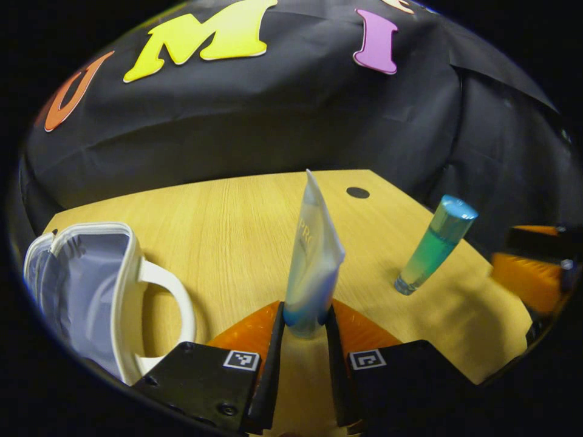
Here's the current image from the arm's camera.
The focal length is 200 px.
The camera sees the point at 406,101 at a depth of 15.5 inches.
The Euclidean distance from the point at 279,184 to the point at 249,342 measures 14.7 inches.
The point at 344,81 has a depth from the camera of 13.2 inches.
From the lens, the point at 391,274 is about 8.8 inches away.
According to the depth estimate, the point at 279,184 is 16.4 inches from the camera.
